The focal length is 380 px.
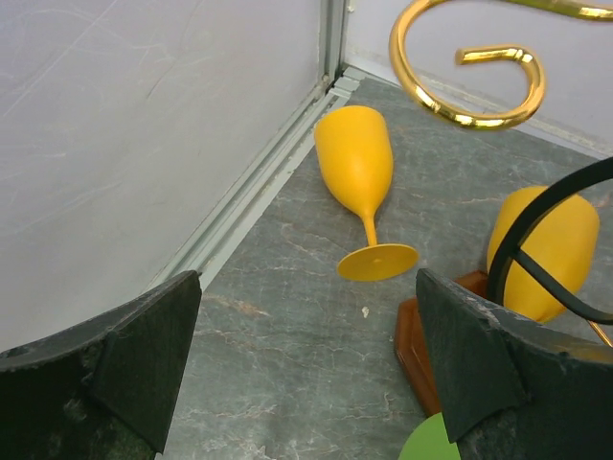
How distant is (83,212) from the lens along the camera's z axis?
300 mm

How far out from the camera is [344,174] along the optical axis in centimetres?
37.7

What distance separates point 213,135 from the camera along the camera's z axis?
41.3 cm

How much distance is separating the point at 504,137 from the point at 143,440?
51.8 cm

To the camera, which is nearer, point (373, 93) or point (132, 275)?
point (132, 275)

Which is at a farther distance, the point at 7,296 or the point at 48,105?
the point at 7,296

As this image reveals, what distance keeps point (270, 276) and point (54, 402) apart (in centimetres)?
31.4

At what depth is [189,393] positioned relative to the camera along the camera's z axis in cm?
31.9

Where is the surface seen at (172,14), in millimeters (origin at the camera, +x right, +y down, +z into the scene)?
(-112, -172, 296)

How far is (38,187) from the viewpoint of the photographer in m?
0.257

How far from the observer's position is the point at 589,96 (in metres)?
0.434

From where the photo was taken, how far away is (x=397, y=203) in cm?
42.7

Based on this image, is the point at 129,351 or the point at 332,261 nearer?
the point at 129,351

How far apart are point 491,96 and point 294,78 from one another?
26.9 centimetres

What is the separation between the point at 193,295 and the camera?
0.458 feet

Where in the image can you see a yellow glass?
(546, 249)

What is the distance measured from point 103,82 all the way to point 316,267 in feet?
0.794

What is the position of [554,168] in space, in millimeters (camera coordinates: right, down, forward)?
(300, -76, 459)
